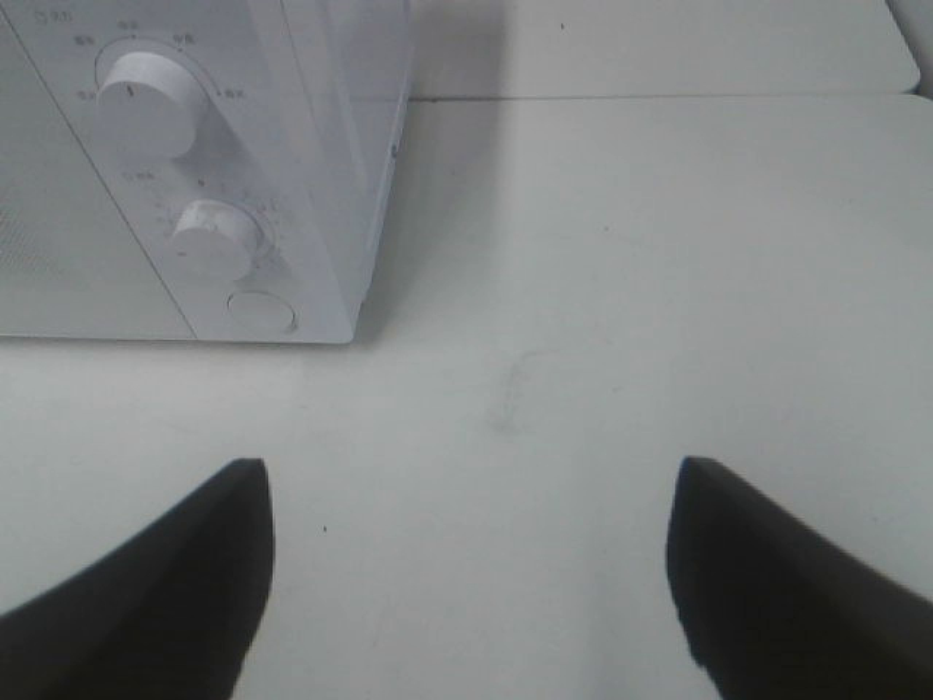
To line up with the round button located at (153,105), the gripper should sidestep left.
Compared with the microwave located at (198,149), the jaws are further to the right in the image.
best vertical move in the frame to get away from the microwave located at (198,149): down
